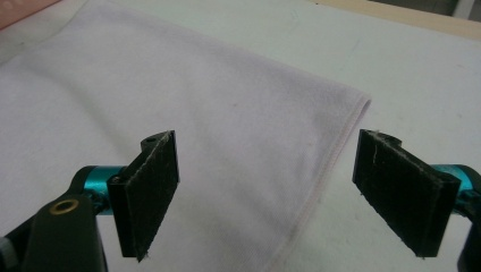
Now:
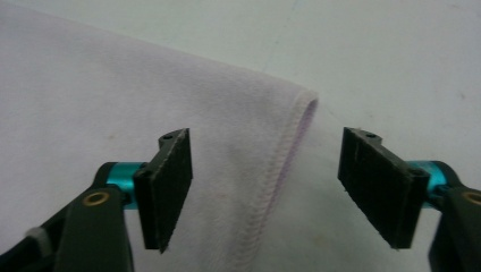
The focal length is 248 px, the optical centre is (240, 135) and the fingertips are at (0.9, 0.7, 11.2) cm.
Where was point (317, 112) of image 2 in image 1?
[367, 111]
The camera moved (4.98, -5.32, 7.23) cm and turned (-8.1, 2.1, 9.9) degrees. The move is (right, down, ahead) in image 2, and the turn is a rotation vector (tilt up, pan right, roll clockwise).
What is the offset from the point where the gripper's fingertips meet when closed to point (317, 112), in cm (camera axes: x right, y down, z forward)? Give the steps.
Same point in image 1: (367, 111)
Lens distortion: small
With the camera's turn undone = (367, 111) rotated by (8.1, -2.1, -9.9) degrees = (350, 55)
Disparity in y = 55 - 112 = -57 px
Pixels from centre = 55 - 135 = -80 px
Depth = (focal length * move down - pixels from centre * move ahead) / disparity = (248 * (-5.32) - (-80) * 7.23) / (-57) = (-1319.36 - (-578.4)) / (-57) = -740.96 / (-57) = 13.0 cm
Right of the camera = (x - centre x) * depth / focal length = (317 - 240) * 13.0 / 248 = 4.0 cm
Down from the camera = (y - centre y) * depth / focal length = (112 - 135) * 13.0 / 248 = -1.2 cm
From the fingertips = (right, down, depth) - fingertips = (4.0, -1.2, 13.0) - (0.9, 0.7, 11.2) = (3.1, -1.9, 1.8) cm
Would closing now pinch that exact spot? no
